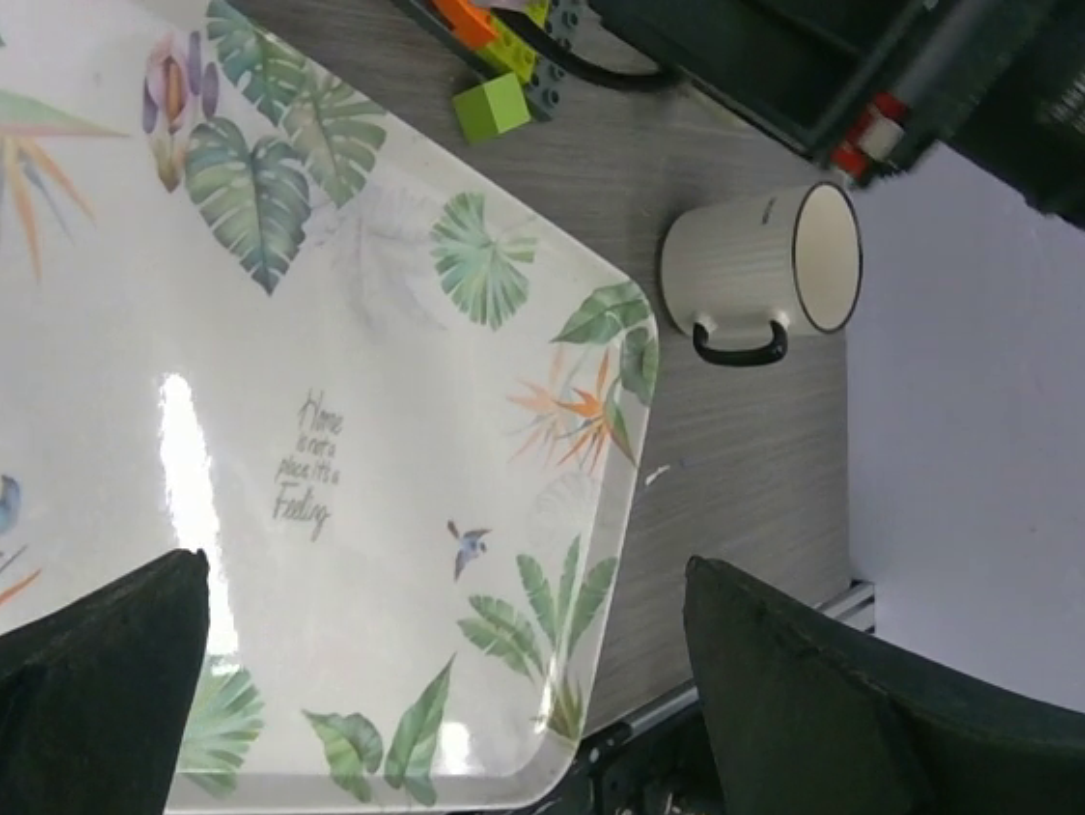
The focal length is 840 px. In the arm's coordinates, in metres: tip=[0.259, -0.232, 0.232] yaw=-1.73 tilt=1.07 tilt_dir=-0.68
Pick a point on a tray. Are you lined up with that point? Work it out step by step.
Tray: at (221, 387)
Spot straight below the gripper: (70, 515)
Error right in the picture ≈ 0.058 m
Error up in the picture ≈ 0.050 m
Picture right, in the arm's axes = (cos(yaw), sin(yaw)) = (cos(-1.73), sin(-1.73)) = (-0.159, -0.987)
Picture up, in the arm's axes = (-sin(yaw), cos(yaw)) = (0.987, -0.159)
Move = error right * picture right + error up * picture up = 0.058 * (-0.159, -0.987) + 0.050 * (0.987, -0.159) = (0.040, -0.065) m
Goal = tip + move = (0.259, -0.232) + (0.040, -0.065) = (0.299, -0.297) m
Length of the move = sqrt(0.040^2 + (-0.065)^2) = 0.076 m
Lined up (within 0.02 m)? 0.076 >= 0.02, so no
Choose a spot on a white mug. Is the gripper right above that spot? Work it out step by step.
White mug: at (761, 271)
Spot straight below the gripper: (70, 515)
Error right in the picture ≈ 0.354 m
Error up in the picture ≈ 0.131 m
Picture right, in the arm's axes = (cos(yaw), sin(yaw)) = (cos(-1.73), sin(-1.73)) = (-0.159, -0.987)
Picture up, in the arm's axes = (-sin(yaw), cos(yaw)) = (0.987, -0.159)
Move = error right * picture right + error up * picture up = 0.354 * (-0.159, -0.987) + 0.131 * (0.987, -0.159) = (0.073, -0.370) m
Goal = tip + move = (0.259, -0.232) + (0.073, -0.370) = (0.332, -0.602) m
Length of the move = sqrt(0.073^2 + (-0.370)^2) = 0.377 m
Lined up (within 0.02 m)? 0.377 >= 0.02, so no
